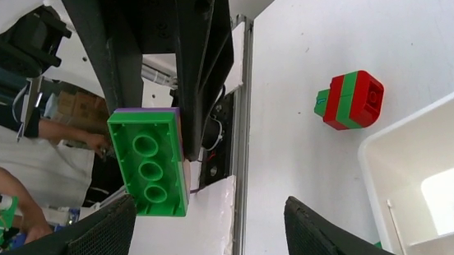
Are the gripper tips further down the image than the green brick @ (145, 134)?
yes
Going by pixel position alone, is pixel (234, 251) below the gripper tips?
yes
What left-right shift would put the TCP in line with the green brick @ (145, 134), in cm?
3.2 to the left
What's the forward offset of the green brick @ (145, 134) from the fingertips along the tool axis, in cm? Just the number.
3.0
